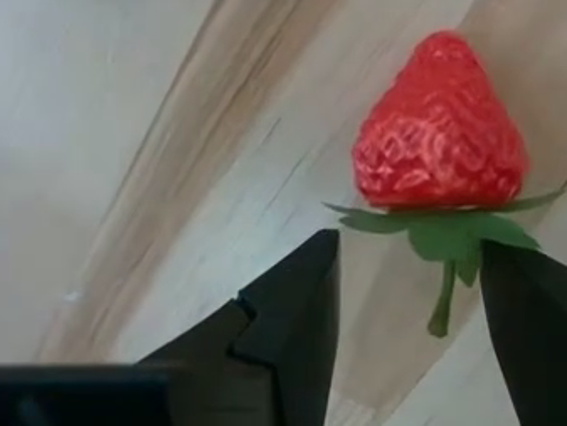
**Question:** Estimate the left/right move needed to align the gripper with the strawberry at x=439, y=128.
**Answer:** Right: 0.4 centimetres

